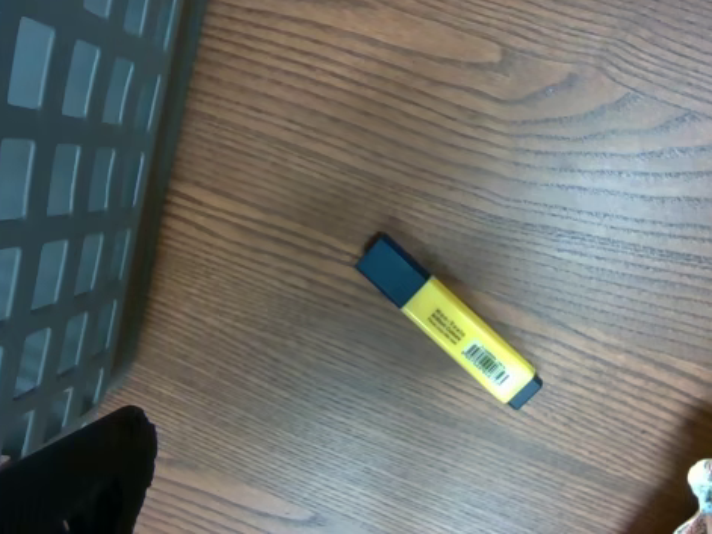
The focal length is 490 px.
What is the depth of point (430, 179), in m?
0.26
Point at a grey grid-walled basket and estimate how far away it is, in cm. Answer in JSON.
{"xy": [61, 62], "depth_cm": 15.5}
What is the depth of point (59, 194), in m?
0.17
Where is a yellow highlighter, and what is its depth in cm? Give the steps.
Position in the image: (404, 282)
Edge pixels: (369, 249), (531, 397)
Apparent span = √((531 − 369)² + (397 − 249)²) = 219 px
True span ≈ 11.4 cm
Distance from the camera = focal length × true span ÷ apparent span = 490 × 11.4 ÷ 219 = 25.5 cm
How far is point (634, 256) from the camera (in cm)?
25.5
